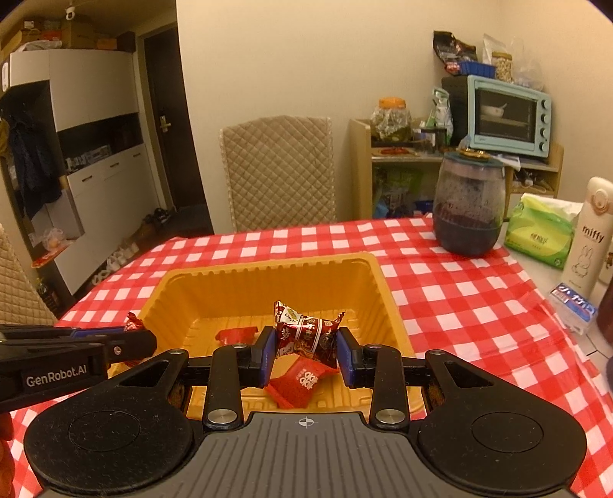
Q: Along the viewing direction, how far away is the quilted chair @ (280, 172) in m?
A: 1.079m
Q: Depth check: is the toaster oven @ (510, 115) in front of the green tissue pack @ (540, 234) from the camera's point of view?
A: no
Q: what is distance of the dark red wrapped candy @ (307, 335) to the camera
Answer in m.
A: 0.139m
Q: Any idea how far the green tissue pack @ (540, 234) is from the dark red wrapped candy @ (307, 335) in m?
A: 0.499m
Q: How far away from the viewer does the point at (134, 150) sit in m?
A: 2.375m
